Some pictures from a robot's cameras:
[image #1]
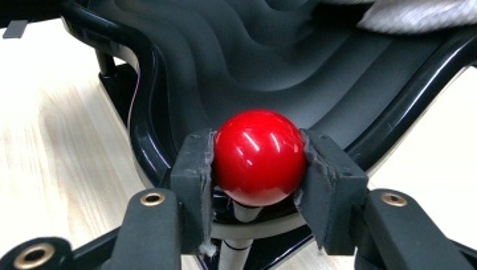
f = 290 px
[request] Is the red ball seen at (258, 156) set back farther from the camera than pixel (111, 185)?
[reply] No
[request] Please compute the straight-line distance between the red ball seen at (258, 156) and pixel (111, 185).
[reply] In the real scene, the red ball seen at (258, 156) and pixel (111, 185) are separated by 19.2 cm, point to point.
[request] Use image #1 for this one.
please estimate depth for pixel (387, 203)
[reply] Pixel (387, 203) is at a depth of 6.7 cm.
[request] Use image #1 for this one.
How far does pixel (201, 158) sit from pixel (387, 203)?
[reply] Straight-line distance, pixel (387, 203) to pixel (201, 158): 4.8 cm.
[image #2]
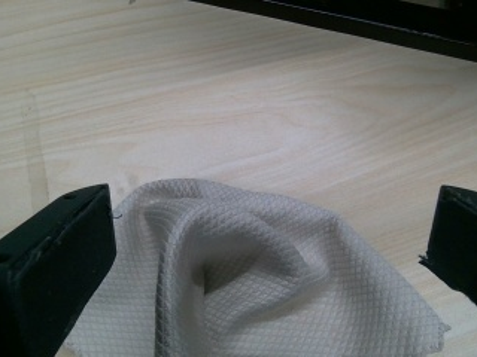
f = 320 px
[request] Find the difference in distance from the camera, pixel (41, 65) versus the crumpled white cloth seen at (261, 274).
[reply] The front-to-back separation from the crumpled white cloth seen at (261, 274) back to pixel (41, 65) is 6.7 cm.
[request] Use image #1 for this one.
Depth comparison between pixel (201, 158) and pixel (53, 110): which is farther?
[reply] Comparing how far pixel (201, 158) and pixel (53, 110) are from the camera, the farther is pixel (53, 110).
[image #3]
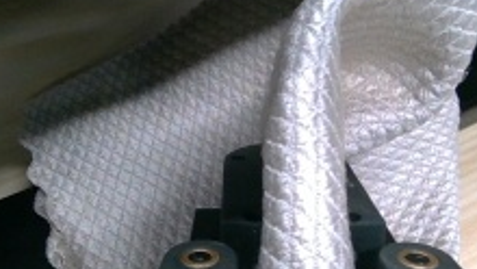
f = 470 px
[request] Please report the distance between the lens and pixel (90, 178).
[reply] Relative to the camera, pixel (90, 178) sits at a depth of 11.4 cm.
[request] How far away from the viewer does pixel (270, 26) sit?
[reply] From the look of it, pixel (270, 26) is 14.1 cm from the camera.
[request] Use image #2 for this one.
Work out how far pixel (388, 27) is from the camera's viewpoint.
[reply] The camera sees pixel (388, 27) at a depth of 22.0 cm.
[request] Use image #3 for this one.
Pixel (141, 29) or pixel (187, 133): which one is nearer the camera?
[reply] In the depth comparison of pixel (141, 29) and pixel (187, 133), the closer one is pixel (187, 133).
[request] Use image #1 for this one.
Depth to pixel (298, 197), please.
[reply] The z-distance from the camera to pixel (298, 197) is 9.3 cm.
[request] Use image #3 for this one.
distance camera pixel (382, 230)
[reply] The depth at pixel (382, 230) is 7.9 cm.
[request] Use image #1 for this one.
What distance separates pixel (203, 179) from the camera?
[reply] From the lens, pixel (203, 179) is about 7.4 cm away.
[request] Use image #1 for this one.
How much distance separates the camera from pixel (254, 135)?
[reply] Looking through the camera, pixel (254, 135) is about 8.8 cm away.
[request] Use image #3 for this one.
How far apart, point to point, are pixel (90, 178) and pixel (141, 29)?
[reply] The 3D distance between pixel (90, 178) and pixel (141, 29) comes to 6.6 cm.
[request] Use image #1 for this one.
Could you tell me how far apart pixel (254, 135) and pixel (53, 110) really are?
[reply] The segment joining pixel (254, 135) and pixel (53, 110) has a length of 27.9 cm.
